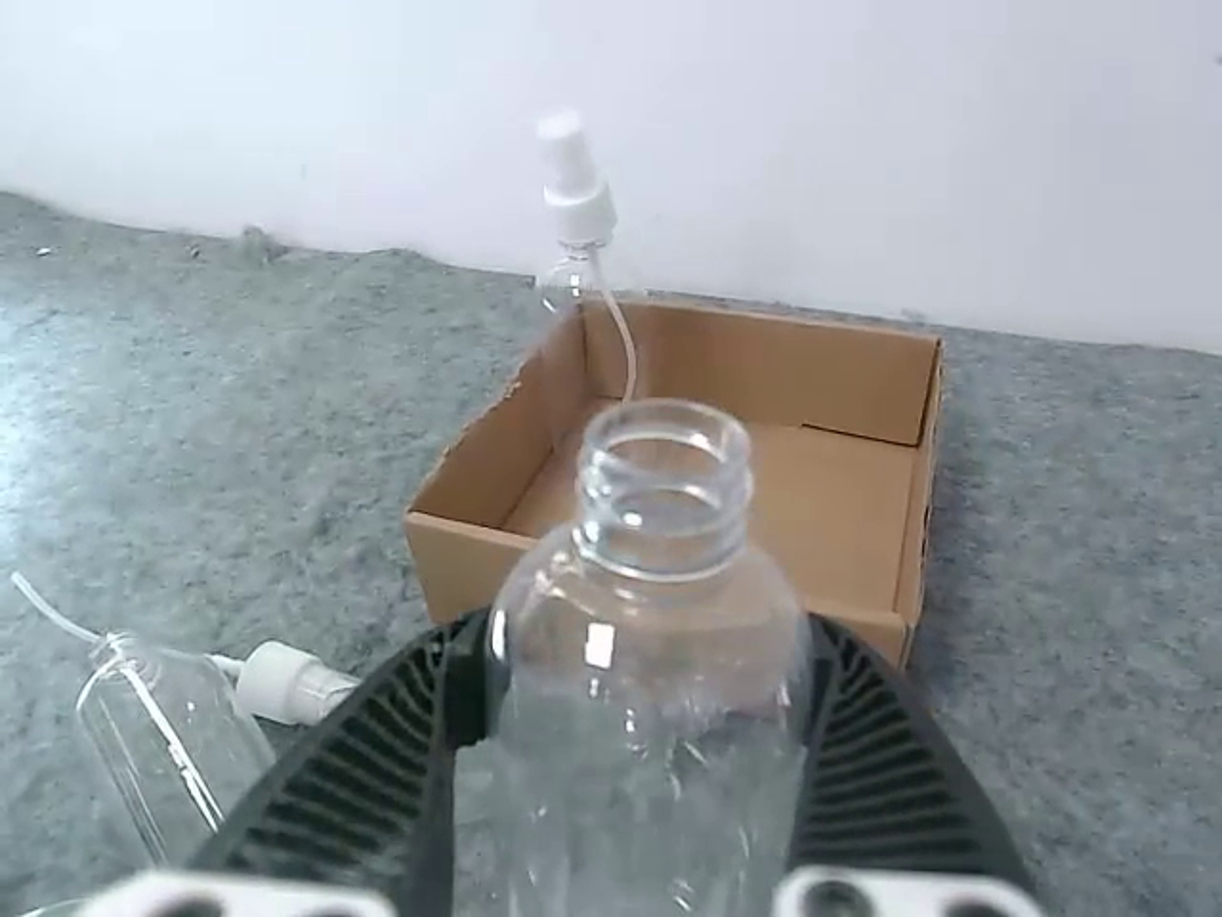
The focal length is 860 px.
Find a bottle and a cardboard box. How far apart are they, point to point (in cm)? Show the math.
Bottle: at (652, 635), depth ~ 11.2 cm
Cardboard box: at (833, 402), depth ~ 37.6 cm
Gap across the image ~ 9.8 cm
Depth gap = 37.6 - 11.2 = 26.4 cm
Distance = sqrt(gap across the image**2 + depth gap**2) = sqrt(9.8**2 + 26.4**2) = 28.2 cm
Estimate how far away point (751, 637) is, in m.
0.113
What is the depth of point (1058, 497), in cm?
35.4
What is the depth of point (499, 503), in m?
0.343
